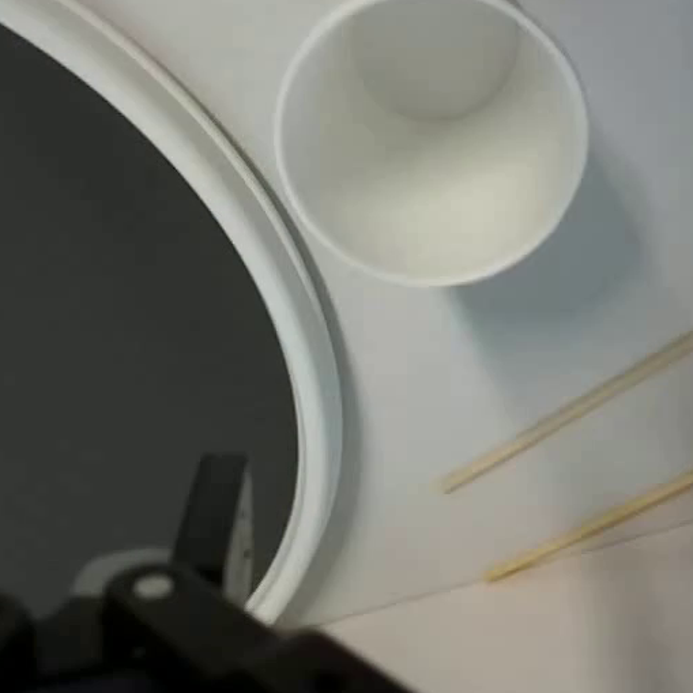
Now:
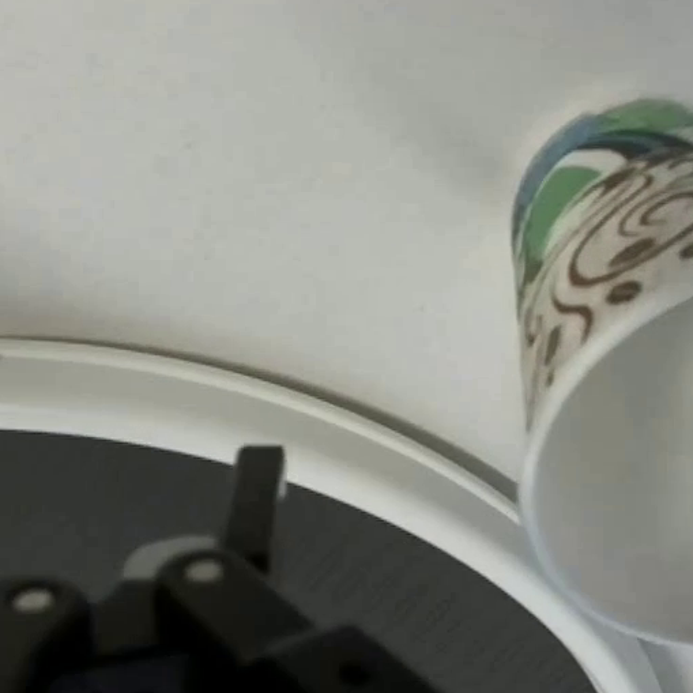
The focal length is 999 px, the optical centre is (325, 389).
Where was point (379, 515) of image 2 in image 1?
[191, 184]
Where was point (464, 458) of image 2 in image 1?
[268, 190]
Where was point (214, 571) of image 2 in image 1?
on the gripper
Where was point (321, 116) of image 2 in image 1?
out of view
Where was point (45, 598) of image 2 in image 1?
on the gripper
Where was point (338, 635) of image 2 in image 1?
on the gripper
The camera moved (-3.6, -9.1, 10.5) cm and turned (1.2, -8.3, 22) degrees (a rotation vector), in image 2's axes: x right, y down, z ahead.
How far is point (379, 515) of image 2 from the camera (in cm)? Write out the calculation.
Match in image 1: (191, 184)
Lens distortion: small
Without the rotation = (191, 184) rotated by (-1.2, 8.3, -22) degrees = (271, 245)
Disparity in y = 245 - 515 = -270 px
Pixels from centre = 245 - 389 = -144 px
Depth = (focal length · move down - pixels from centre · move ahead) / disparity = (999 · (-9.1) - (-144) · 10.5) / (-270) = (-9090.9 - (-1512)) / (-270) = -7578.9 / (-270) = 28.1 cm
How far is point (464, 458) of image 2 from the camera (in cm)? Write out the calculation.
Match in image 1: (268, 190)
Lens distortion: small
Without the rotation = (268, 190) rotated by (-1.2, 8.3, -22) degrees = (343, 220)
Disparity in y = 220 - 458 = -238 px
Pixels from centre = 220 - 389 = -169 px
Depth = (focal length · move down - pixels from centre · move ahead) / disparity = (999 · (-9.1) - (-169) · 10.5) / (-238) = (-9090.9 - (-1774.5)) / (-238) = -7316.4 / (-238) = 30.7 cm
